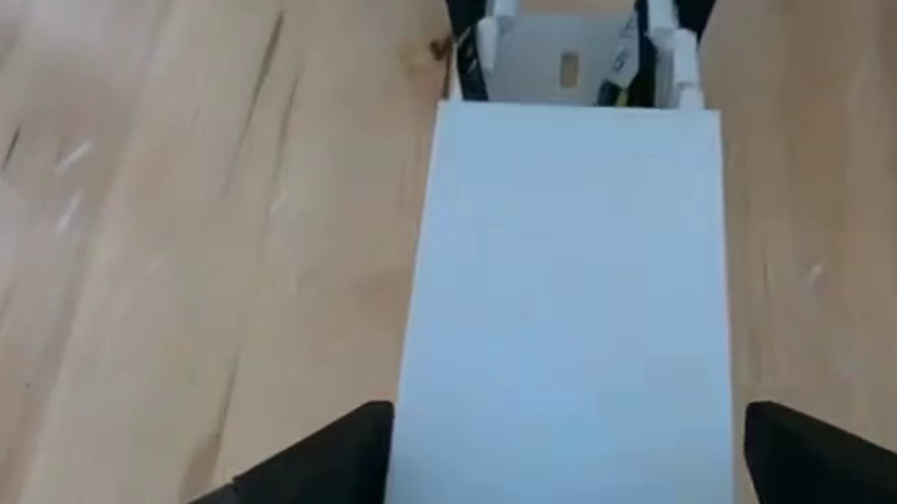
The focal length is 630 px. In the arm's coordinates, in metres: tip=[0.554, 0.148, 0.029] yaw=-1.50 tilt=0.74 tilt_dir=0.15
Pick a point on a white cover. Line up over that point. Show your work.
White cover: pixel (569, 333)
Going straight down, the gripper lands at: (578, 440)
Gap right in the image ≈ -0.001 m
Gap up in the image ≈ 0.013 m
Image right, in the arm's axes = (cos(yaw), sin(yaw)) = (cos(-1.50), sin(-1.50)) = (0.071, -0.997)
Image up, in the arm's axes = (-sin(yaw), cos(yaw)) = (0.997, 0.071)
Move = gap right · image right + gap up · image up = -0.001 · (0.071, -0.997) + 0.013 · (0.997, 0.071) = (0.013, 0.002) m
New position = tip + move = (0.554, 0.148) + (0.013, 0.002) = (0.567, 0.150) m
Distance to move = √(0.013² + 0.002²) = 0.013 m
Already lined up (within 0.02 m)? 0.013 < 0.02, so yes
